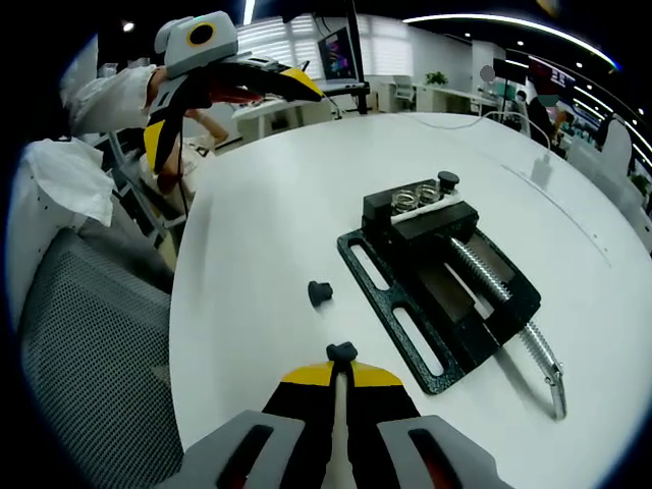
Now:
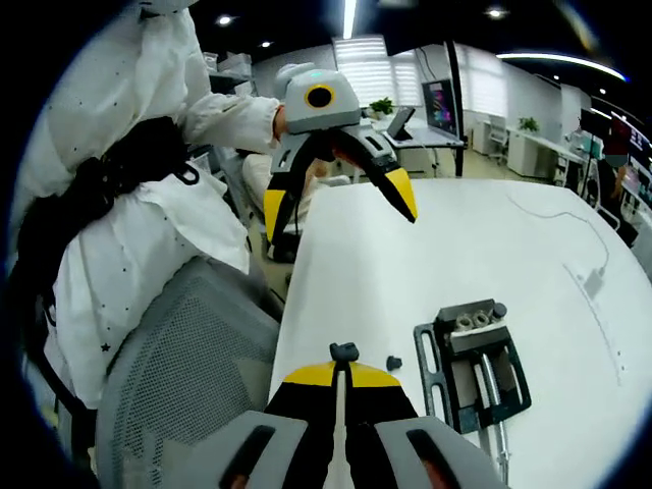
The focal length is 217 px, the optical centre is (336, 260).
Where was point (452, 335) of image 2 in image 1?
[394, 220]
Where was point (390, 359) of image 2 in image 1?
[312, 285]
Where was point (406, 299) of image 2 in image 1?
[319, 215]
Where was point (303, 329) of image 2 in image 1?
[195, 289]
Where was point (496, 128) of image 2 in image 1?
[402, 87]
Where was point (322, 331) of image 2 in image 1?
[217, 283]
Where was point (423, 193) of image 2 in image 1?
[325, 129]
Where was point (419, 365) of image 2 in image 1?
[358, 283]
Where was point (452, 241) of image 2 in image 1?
[364, 157]
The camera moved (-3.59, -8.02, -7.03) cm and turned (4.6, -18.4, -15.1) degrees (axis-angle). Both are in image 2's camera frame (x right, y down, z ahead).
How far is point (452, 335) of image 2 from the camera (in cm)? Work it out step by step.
In image 1: (394, 220)
Lens distortion: too large to triangulate
Estimated depth ~ 19.8 cm
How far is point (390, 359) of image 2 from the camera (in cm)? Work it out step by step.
In image 1: (312, 285)
Lens distortion: too large to triangulate
Estimated depth ~ 22.6 cm
